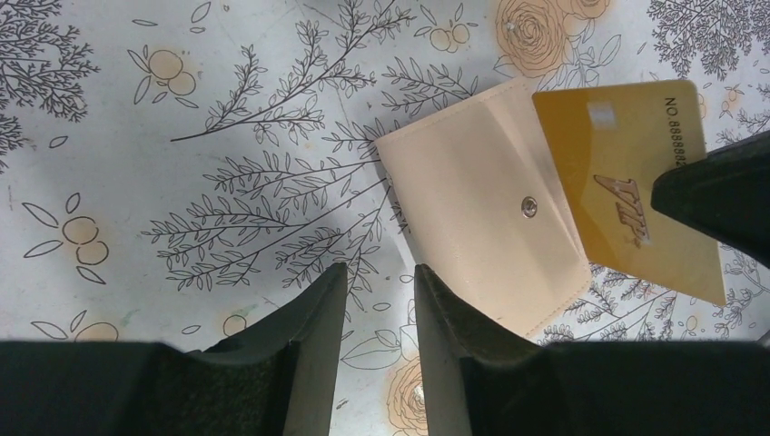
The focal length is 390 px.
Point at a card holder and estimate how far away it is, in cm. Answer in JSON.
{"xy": [466, 159], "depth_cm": 15.4}
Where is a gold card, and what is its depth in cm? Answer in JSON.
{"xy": [624, 131], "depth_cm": 12.1}
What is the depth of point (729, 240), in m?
0.108
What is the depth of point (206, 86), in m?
0.135
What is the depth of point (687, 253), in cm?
12.8
